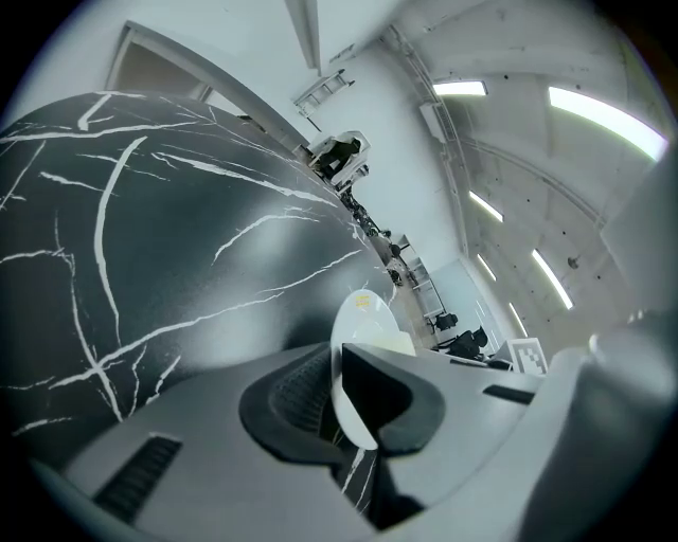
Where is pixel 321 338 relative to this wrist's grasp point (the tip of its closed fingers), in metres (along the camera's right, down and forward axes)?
(-0.026, 0.019, 0.047)

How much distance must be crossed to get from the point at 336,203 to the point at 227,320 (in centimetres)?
40.1

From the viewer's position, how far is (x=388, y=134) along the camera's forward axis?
3181 millimetres

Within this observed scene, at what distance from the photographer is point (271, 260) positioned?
6.02 inches

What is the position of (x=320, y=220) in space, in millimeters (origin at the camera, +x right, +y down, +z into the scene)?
(-34, -88, 288)

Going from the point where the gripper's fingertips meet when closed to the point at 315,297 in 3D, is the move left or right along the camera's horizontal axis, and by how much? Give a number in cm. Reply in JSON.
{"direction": "left", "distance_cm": 3.5}

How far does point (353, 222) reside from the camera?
46.8cm

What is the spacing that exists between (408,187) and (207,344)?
5311mm

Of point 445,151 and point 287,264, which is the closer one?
point 287,264

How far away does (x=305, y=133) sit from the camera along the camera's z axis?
47.2cm

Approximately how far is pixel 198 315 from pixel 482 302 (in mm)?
7455

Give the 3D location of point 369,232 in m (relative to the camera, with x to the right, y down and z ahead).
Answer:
(0.731, -0.874, 3.789)

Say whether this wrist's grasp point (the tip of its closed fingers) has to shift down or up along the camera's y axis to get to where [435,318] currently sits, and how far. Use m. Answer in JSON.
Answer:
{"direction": "down", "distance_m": 1.710}

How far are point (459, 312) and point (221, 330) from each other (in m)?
7.011

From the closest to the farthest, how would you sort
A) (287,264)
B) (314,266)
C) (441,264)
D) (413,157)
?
(287,264)
(314,266)
(413,157)
(441,264)

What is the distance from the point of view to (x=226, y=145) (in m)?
0.163

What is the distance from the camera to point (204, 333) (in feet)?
0.256

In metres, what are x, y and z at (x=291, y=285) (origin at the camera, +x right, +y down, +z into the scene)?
(-0.048, 0.018, 0.160)

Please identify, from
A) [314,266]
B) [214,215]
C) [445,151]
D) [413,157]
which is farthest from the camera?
[413,157]

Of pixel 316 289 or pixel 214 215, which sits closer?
pixel 214 215

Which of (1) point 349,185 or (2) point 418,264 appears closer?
(1) point 349,185

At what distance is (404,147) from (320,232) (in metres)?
4.743

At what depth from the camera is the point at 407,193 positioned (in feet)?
14.405

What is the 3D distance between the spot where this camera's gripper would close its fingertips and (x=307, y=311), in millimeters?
64

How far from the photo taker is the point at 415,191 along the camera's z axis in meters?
4.337

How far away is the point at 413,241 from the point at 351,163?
469.9 centimetres

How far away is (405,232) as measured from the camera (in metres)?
5.486
